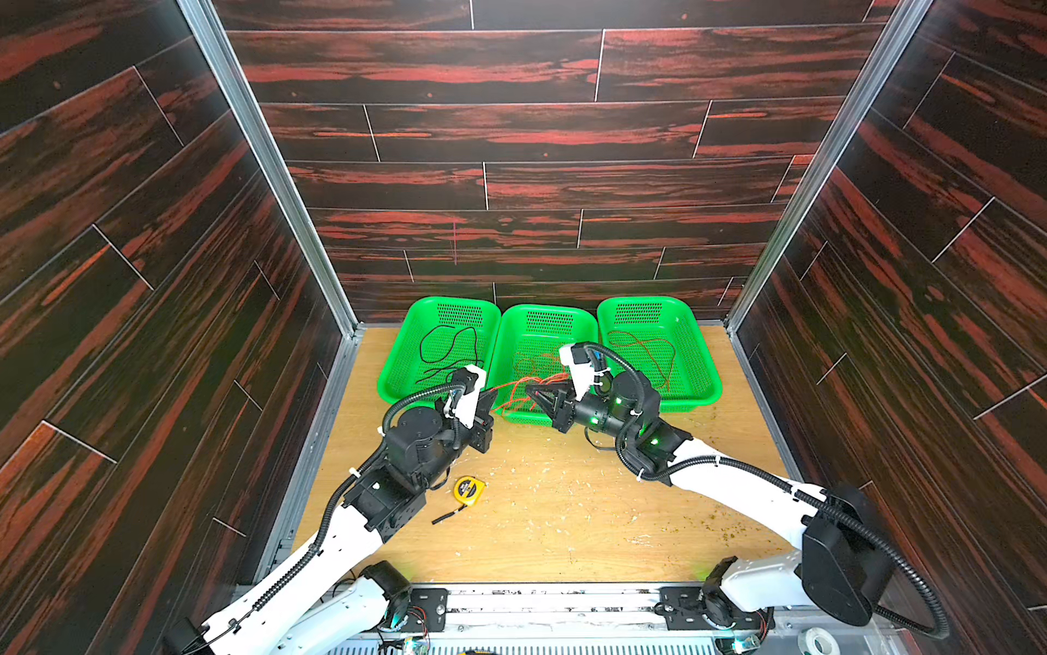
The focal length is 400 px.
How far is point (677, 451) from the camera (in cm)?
57.9
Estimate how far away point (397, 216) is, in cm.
96.9
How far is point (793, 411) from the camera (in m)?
0.988
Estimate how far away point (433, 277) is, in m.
1.099
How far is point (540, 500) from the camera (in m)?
0.892
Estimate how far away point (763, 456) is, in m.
0.965
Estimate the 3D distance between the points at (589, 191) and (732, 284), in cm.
53.2
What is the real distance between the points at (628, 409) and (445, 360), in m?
0.671
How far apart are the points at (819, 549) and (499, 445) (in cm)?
67.6
